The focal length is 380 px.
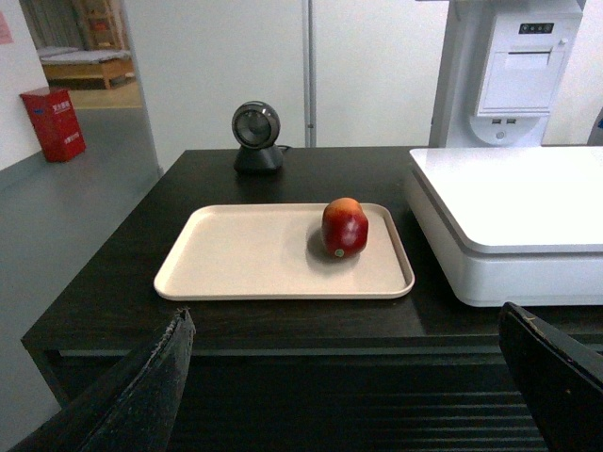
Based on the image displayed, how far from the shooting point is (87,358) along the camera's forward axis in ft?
1.339

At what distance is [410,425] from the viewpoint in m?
0.435

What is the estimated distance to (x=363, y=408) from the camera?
0.422 metres

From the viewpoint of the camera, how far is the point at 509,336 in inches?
3.75

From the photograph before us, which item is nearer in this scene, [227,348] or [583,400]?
[583,400]

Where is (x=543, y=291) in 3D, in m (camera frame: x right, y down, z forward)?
(0.231, 0.056, 0.376)

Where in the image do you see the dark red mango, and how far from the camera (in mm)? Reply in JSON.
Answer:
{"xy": [346, 227], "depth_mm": 465}

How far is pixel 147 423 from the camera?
0.257ft

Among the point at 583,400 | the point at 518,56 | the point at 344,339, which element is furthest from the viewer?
the point at 518,56

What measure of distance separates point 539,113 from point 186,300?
1.979 feet

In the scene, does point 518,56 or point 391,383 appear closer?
point 391,383

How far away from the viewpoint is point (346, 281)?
454 millimetres

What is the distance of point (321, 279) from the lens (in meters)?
0.460

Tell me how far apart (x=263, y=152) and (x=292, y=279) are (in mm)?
361

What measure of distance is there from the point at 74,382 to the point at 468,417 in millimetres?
443

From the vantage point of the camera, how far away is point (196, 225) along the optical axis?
575 mm

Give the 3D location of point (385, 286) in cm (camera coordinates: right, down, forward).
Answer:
(8.7, 6.0, 44.3)

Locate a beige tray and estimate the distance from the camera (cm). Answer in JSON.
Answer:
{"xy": [246, 259], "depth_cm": 50.0}

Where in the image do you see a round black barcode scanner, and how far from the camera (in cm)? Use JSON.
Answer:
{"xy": [256, 135], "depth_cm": 72.8}

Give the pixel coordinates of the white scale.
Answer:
(509, 201)

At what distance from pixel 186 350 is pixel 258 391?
0.345m
